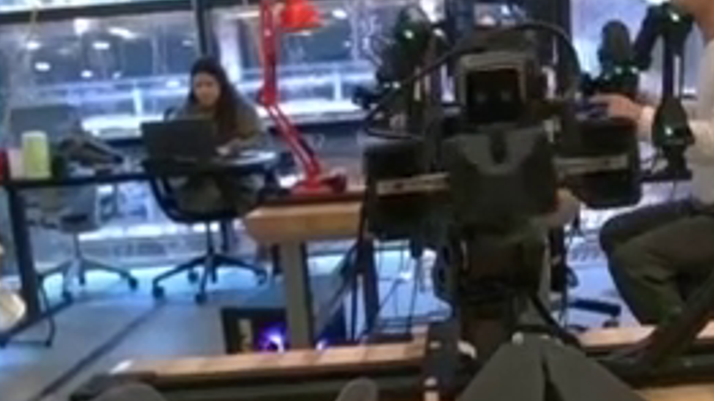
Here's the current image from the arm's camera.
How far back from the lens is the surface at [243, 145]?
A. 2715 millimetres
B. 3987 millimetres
B.
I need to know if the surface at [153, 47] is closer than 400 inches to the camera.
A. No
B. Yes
B.
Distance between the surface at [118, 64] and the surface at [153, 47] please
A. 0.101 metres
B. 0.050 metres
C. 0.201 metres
C.
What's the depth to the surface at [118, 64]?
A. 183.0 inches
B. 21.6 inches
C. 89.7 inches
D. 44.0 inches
A.
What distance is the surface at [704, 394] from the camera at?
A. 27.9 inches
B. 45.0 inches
A.
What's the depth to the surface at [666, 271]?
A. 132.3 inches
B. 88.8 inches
B.
